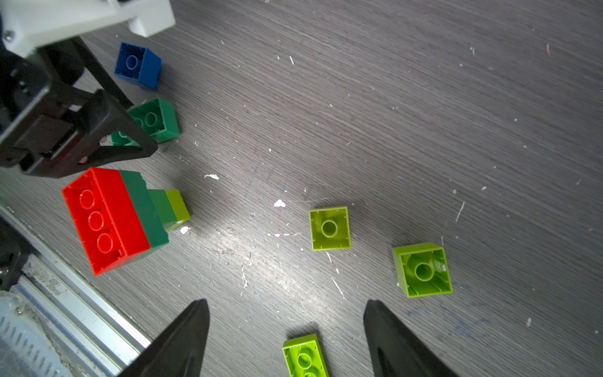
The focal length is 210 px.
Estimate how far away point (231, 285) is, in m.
0.213
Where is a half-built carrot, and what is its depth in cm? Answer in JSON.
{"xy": [114, 219], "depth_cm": 14.4}
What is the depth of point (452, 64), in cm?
17.5
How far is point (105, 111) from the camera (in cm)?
14.4
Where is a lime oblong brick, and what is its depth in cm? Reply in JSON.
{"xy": [303, 356], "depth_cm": 19.2}
